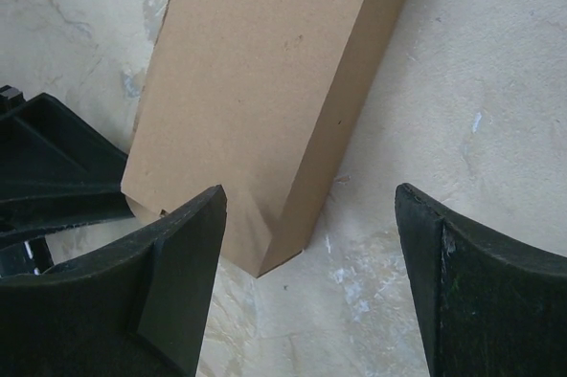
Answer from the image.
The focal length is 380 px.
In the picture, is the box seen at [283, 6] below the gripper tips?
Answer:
no
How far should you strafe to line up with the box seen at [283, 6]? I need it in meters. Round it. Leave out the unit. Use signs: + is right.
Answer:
-0.01
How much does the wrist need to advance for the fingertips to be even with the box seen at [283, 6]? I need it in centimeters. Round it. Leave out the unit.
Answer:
7
